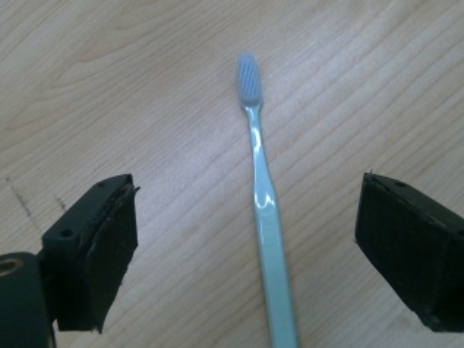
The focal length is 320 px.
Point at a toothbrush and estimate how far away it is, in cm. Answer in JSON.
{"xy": [248, 75], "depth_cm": 17.7}
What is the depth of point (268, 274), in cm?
16.8
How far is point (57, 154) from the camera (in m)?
0.195
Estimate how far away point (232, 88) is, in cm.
18.2
